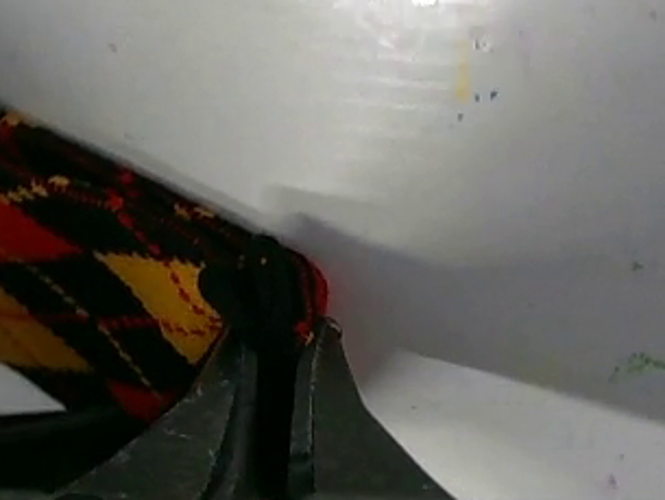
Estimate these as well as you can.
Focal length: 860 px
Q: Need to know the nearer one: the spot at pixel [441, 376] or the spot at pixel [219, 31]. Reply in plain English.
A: Closer: the spot at pixel [219, 31]
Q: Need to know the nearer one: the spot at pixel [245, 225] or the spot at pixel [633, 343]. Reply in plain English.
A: Closer: the spot at pixel [633, 343]
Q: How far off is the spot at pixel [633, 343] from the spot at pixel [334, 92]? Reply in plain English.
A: Best guess: 2.2 in.
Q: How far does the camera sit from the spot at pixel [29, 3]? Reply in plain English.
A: Depth: 5.6 in.
